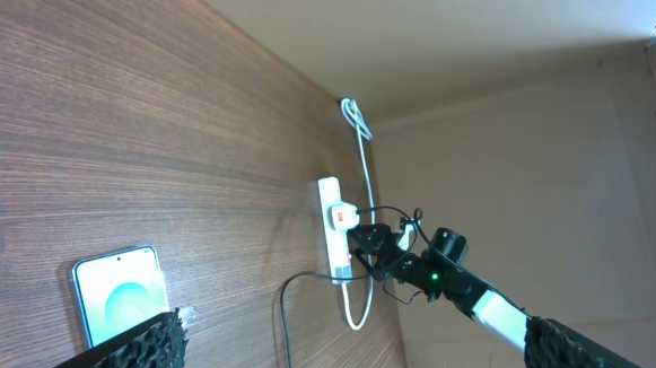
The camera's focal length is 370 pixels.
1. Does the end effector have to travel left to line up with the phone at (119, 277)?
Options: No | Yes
Yes
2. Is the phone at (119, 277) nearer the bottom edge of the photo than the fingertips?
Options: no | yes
no
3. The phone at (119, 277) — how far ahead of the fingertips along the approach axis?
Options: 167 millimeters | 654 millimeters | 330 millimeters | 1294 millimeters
167 millimeters
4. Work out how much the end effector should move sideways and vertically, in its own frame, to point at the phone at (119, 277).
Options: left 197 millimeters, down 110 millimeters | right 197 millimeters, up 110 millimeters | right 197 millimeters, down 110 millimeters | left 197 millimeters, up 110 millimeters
left 197 millimeters, down 110 millimeters
